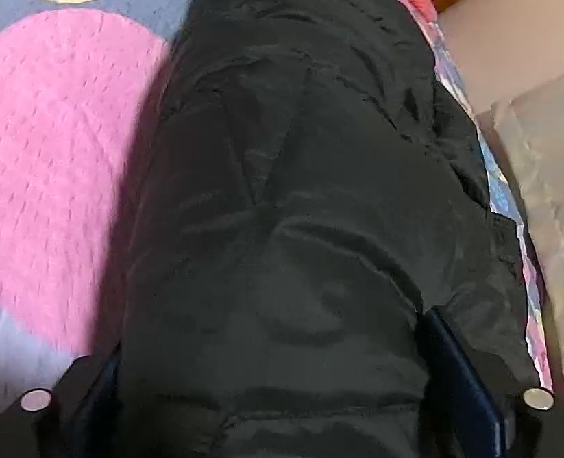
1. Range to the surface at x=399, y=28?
about 19.1 centimetres
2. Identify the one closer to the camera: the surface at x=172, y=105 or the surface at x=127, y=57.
the surface at x=172, y=105
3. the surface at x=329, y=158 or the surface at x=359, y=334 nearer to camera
the surface at x=359, y=334
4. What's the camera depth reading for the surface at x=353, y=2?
about 17.8 centimetres
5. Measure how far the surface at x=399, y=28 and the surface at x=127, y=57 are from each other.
about 13.9 centimetres
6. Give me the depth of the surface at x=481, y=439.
about 7.2 centimetres
